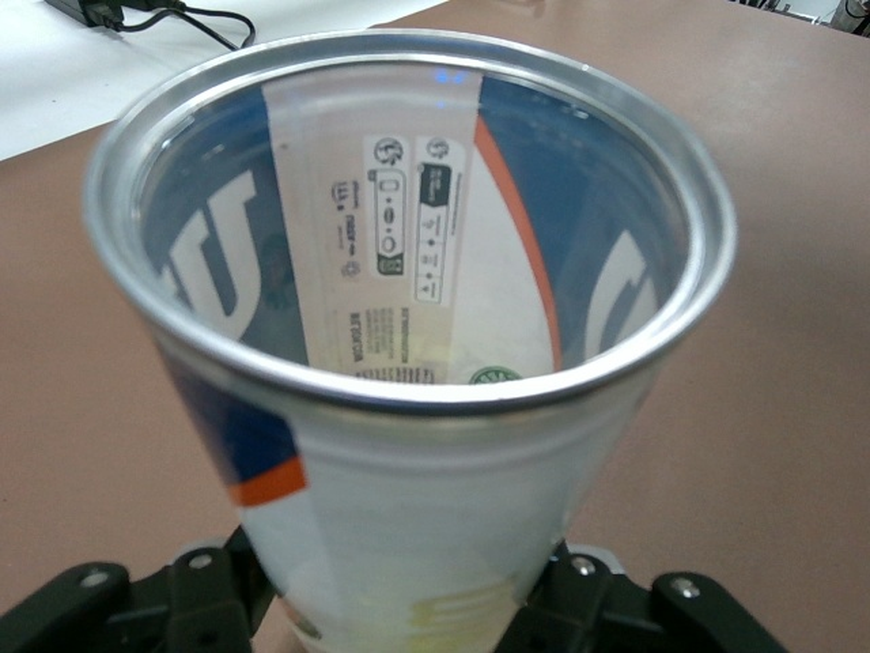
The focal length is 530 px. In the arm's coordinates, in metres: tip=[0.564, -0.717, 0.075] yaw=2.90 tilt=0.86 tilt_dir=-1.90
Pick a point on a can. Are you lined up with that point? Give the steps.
Can: pixel (407, 340)
Where the gripper would land if it went straight down: (399, 606)
Gap right in the picture ≈ -0.003 m
Gap up in the picture ≈ 0.037 m
Picture right, in the arm's axes = (cos(yaw), sin(yaw)) = (cos(2.90), sin(2.90)) = (-0.971, 0.239)
Picture up, in the arm's axes = (-sin(yaw), cos(yaw)) = (-0.239, -0.971)
Move = gap right × picture right + gap up × picture up = -0.003 × (-0.971, 0.239) + 0.037 × (-0.239, -0.971) = (-0.006, -0.037) m
Goal = tip + move = (0.564, -0.717) + (-0.006, -0.037) = (0.558, -0.754) m
Length of the move = √((-0.006)² + (-0.037)²) = 0.037 m
Lined up (within 0.02 m)? 0.037 ≥ 0.02, so no
